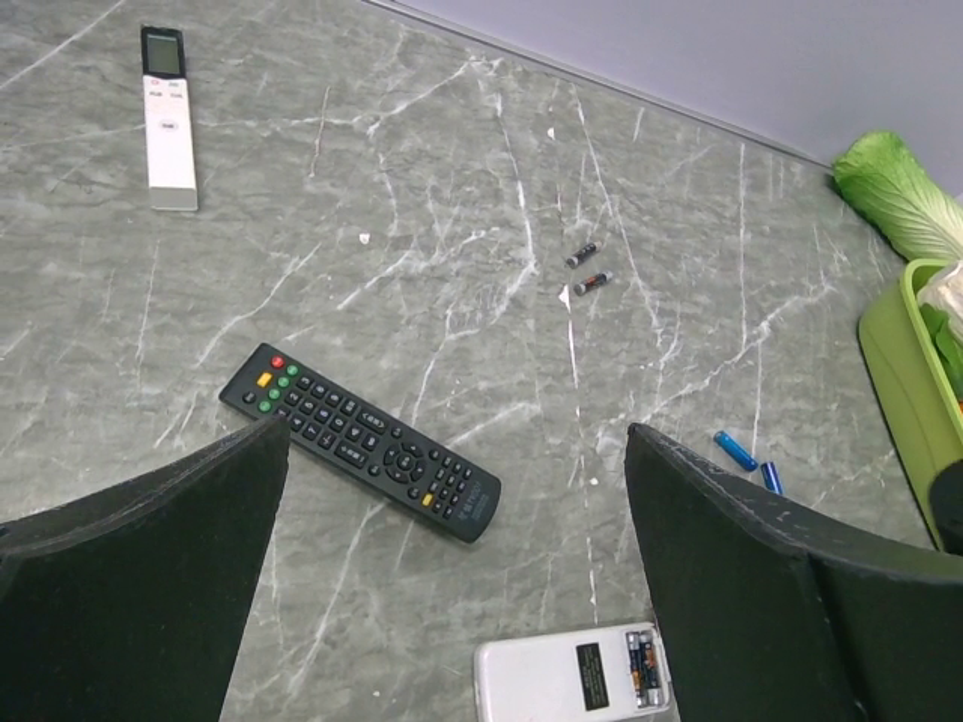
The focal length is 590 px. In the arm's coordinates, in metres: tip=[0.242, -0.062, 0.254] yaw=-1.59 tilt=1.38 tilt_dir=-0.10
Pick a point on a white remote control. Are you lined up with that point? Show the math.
White remote control: pixel (172, 181)
Spot straight below the gripper: (313, 570)
Error right in the picture ≈ -0.132 m
Error up in the picture ≈ 0.239 m
Picture right, in the arm's axes = (cos(yaw), sin(yaw)) = (cos(-1.59), sin(-1.59)) = (-0.019, -1.000)
Picture up, in the arm's axes = (-sin(yaw), cos(yaw)) = (1.000, -0.019)
Move = error right × picture right + error up × picture up = -0.132 × (-0.019, -1.000) + 0.239 × (1.000, -0.019) = (0.242, 0.127) m
Target = tip + move = (0.242, -0.062) + (0.242, 0.127) = (0.484, 0.065) m
Length of the move = √(0.242² + 0.127²) = 0.273 m
Lined up (within 0.02 m)? 0.273 ≥ 0.02, so no
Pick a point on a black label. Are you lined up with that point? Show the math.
Black label: pixel (590, 661)
Spot straight below the gripper: (313, 570)
Error right in the picture ≈ 0.176 m
Error up in the picture ≈ -0.046 m
Picture right, in the arm's axes = (cos(yaw), sin(yaw)) = (cos(-1.59), sin(-1.59)) = (-0.019, -1.000)
Picture up, in the arm's axes = (-sin(yaw), cos(yaw)) = (1.000, -0.019)
Move = error right × picture right + error up × picture up = 0.176 × (-0.019, -1.000) + (-0.046) × (1.000, -0.019) = (-0.049, -0.175) m
Target = tip + move = (0.242, -0.062) + (-0.049, -0.175) = (0.193, -0.237) m
Length of the move = √((-0.049)² + (-0.175)²) = 0.182 m
Lined up (within 0.02 m)? 0.182 ≥ 0.02, so no
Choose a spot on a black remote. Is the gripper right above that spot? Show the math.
Black remote: pixel (336, 424)
Spot straight below the gripper: (313, 570)
Error right in the picture ≈ -0.001 m
Error up in the picture ≈ 0.086 m
Picture right, in the arm's axes = (cos(yaw), sin(yaw)) = (cos(-1.59), sin(-1.59)) = (-0.019, -1.000)
Picture up, in the arm's axes = (-sin(yaw), cos(yaw)) = (1.000, -0.019)
Move = error right × picture right + error up × picture up = -0.001 × (-0.019, -1.000) + 0.086 × (1.000, -0.019) = (0.086, -0.001) m
Target = tip + move = (0.242, -0.062) + (0.086, -0.001) = (0.328, -0.063) m
Length of the move = √(0.086² + (-0.001)²) = 0.086 m
Lined up (within 0.02 m)? 0.086 ≥ 0.02, so no
